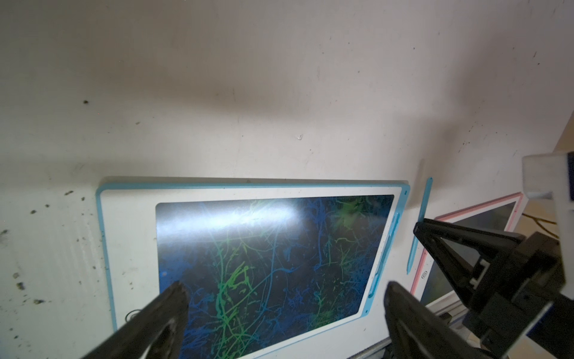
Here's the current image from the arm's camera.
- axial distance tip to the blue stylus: 16.7 cm
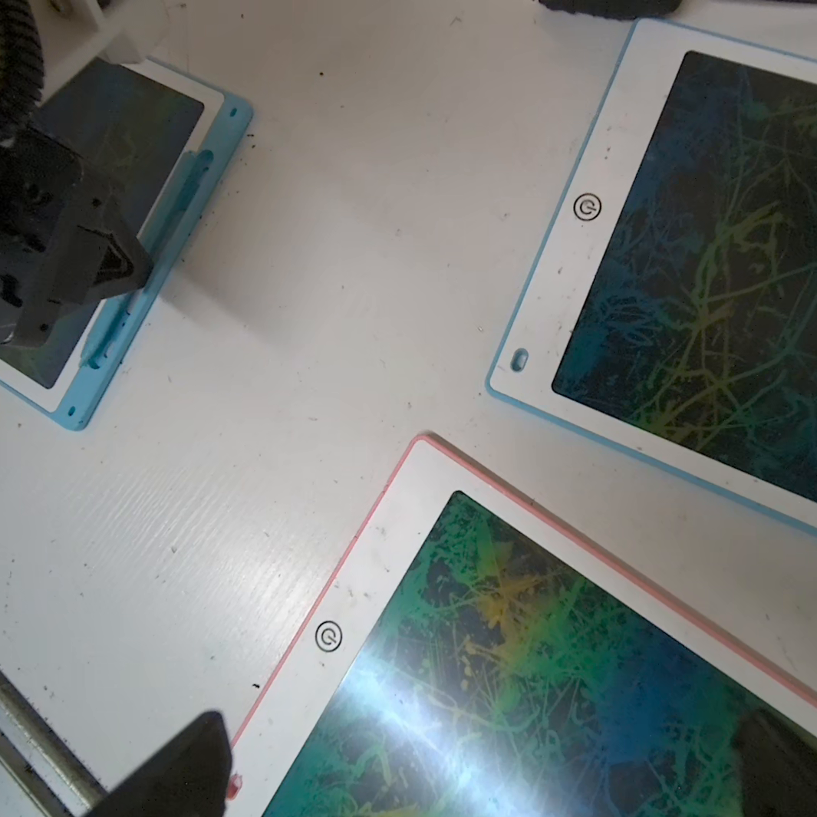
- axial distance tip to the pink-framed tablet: 7.7 cm
